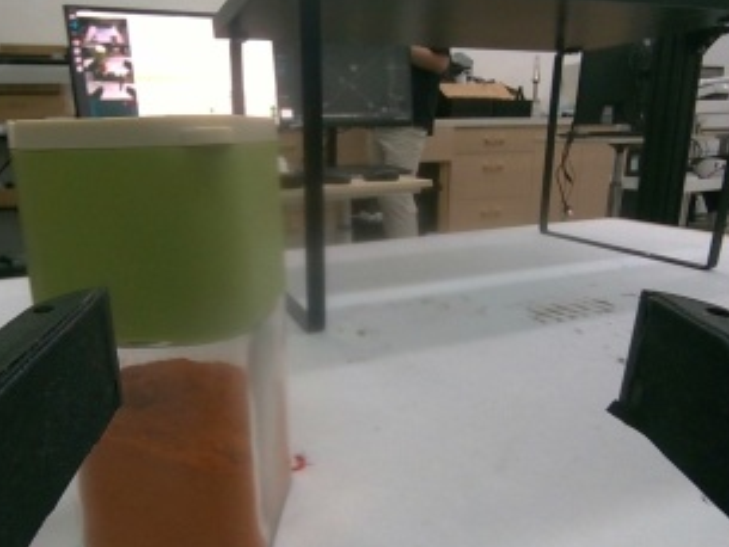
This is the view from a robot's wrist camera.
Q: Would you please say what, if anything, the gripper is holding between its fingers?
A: Nothing between its fingers
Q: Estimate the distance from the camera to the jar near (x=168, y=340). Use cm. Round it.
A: 12
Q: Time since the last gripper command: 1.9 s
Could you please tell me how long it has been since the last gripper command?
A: It has been 1.9 s since the last gripper command.
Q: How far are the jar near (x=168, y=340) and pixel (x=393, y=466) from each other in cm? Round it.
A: 11
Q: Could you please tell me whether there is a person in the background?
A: Yes, a person is partly visible standing in the background.
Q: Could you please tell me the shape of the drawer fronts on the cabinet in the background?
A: The drawer fronts are rectangular.
